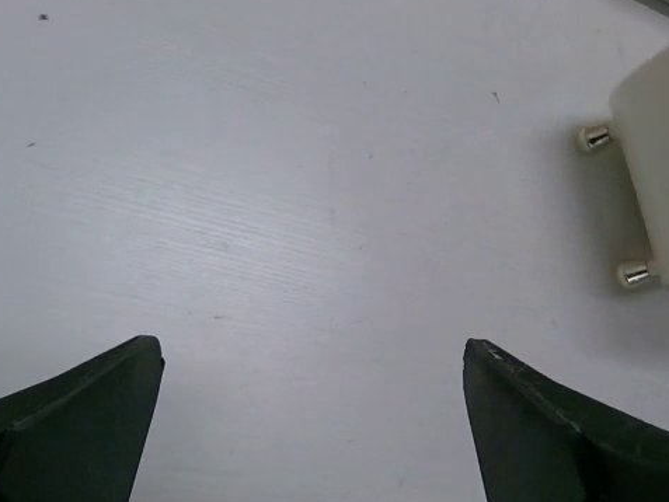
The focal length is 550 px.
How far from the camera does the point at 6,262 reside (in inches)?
12.67

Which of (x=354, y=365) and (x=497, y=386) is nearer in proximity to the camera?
(x=497, y=386)

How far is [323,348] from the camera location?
38.0 centimetres

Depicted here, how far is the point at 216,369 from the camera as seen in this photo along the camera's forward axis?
351mm

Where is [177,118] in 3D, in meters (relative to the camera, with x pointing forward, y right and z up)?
(0.380, -0.107, 0.090)

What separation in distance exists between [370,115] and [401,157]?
40 millimetres

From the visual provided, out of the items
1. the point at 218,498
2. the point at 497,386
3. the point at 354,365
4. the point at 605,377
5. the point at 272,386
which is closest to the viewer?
the point at 497,386

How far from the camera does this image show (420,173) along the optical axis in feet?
1.449

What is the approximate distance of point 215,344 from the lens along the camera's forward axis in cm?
35.4

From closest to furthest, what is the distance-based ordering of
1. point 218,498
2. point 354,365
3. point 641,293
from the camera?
1. point 218,498
2. point 354,365
3. point 641,293

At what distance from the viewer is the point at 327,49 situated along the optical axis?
1.430 feet

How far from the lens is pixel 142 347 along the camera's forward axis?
0.138 metres

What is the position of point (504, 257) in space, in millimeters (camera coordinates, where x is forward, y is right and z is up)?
(453, 139, -6)

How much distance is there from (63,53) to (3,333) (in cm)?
18.3

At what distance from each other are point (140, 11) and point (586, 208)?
0.398 m

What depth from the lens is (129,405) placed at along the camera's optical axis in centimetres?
12.6

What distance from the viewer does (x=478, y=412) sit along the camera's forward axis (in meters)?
0.133

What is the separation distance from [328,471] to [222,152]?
23.0cm

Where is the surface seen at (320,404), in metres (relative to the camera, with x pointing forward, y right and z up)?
(0.370, -0.009, -0.105)

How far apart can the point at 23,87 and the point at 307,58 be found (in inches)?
7.76

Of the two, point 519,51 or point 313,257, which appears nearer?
point 313,257

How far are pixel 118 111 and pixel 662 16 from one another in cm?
56.7

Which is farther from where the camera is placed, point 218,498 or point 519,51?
point 519,51
